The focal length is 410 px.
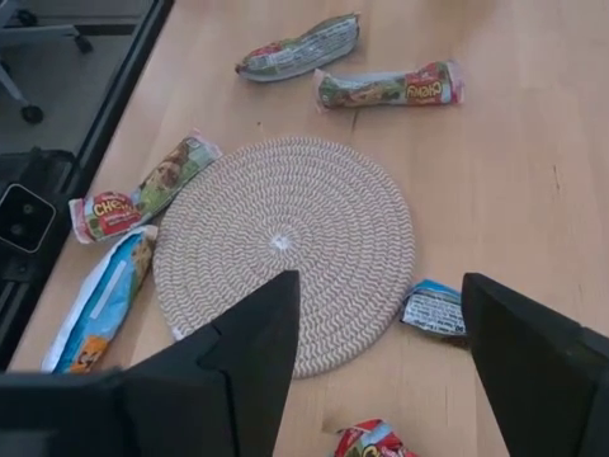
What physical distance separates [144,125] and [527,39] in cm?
37.6

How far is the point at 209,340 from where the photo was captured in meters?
0.069

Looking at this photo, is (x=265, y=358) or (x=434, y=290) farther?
(x=434, y=290)

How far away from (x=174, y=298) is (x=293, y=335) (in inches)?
9.07

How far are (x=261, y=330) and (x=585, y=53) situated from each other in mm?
426

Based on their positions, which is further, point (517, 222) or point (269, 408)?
point (517, 222)

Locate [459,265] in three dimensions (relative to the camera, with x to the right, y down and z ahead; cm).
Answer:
(11.2, 2.7, 28.8)

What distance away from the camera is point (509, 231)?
0.292 meters

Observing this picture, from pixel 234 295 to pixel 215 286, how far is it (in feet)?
0.055

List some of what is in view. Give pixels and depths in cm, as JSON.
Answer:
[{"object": "blue bar", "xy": [104, 298], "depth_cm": 30.7}, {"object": "small grey-blue wrapper", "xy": [432, 309], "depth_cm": 25.7}]

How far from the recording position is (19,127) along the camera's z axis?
174.4cm

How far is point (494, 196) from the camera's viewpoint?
0.307m

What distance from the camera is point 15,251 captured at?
0.333 meters

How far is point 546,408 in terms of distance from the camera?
66mm

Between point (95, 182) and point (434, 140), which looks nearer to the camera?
point (434, 140)

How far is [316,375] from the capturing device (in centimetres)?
27.2

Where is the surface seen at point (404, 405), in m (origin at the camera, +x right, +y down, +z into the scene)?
(0.063, 0.111, 0.254)

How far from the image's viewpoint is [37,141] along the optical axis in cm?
168.9
